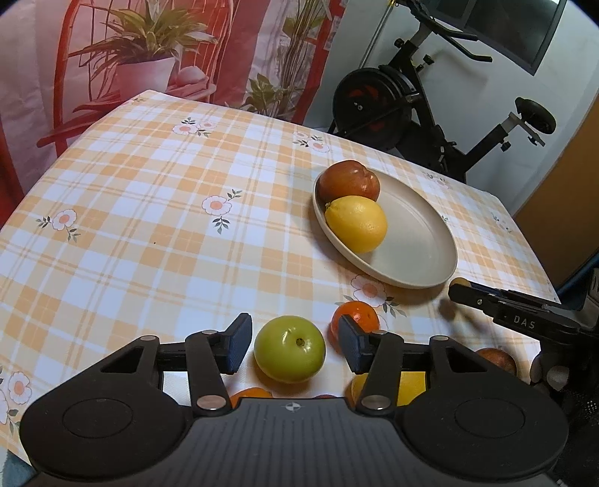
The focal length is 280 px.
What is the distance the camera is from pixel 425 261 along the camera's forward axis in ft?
1.033

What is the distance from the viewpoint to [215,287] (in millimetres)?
223

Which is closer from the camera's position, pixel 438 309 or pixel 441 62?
pixel 438 309

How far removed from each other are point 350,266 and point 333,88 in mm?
1483

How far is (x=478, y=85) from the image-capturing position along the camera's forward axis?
100.9 cm

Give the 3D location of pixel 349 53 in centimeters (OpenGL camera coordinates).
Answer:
(32.0, 113.7, -126.5)

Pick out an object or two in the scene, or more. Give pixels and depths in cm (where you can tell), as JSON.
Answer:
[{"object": "yellow lemon", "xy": [358, 224], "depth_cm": 25.1}, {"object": "green apple", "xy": [289, 348], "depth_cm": 15.5}, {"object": "red apple", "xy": [348, 181], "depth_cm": 28.2}, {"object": "orange mandarin", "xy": [356, 318]}, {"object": "exercise bike", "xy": [419, 105], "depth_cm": 109.5}, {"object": "beige plate", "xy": [423, 240], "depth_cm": 34.0}]

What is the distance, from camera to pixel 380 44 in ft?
4.180

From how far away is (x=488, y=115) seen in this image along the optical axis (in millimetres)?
1043

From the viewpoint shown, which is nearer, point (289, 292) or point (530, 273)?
point (289, 292)

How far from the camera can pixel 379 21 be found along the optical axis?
1.165 m

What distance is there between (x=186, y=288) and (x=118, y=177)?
0.172 m

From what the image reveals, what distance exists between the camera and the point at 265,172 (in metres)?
0.344

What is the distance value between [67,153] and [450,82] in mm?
1627

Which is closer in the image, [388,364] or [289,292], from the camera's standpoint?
[388,364]

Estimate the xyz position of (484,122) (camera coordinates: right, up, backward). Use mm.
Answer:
(987, 681, -1078)

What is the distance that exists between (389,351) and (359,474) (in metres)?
0.055

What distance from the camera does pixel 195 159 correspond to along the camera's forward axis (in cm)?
32.4
